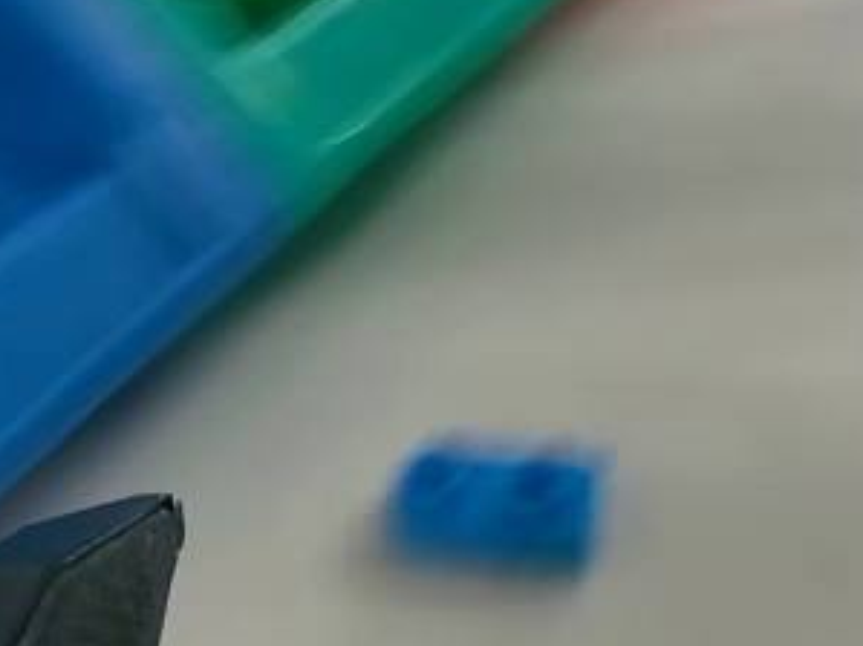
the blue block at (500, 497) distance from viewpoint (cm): 18.0
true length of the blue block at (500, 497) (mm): 34
